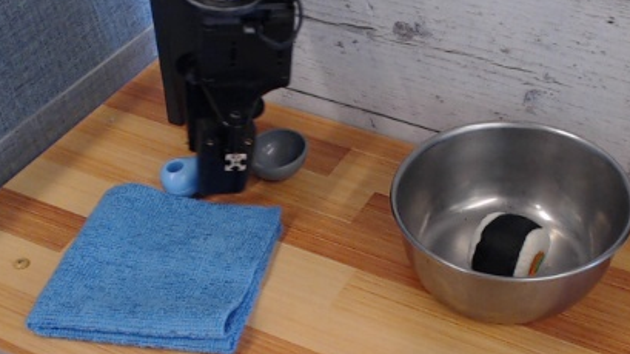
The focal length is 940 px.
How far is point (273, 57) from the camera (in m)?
0.48
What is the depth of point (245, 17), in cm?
45.7
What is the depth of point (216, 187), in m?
0.51
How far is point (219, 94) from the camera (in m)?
0.47
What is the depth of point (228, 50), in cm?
46.7
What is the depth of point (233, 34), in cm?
46.2
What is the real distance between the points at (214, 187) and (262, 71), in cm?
7.0
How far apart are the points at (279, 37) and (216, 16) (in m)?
0.04
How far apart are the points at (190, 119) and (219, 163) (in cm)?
5.0
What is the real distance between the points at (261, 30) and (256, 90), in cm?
3.0
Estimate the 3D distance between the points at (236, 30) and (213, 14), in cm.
1.7
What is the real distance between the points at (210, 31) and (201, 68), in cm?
2.2
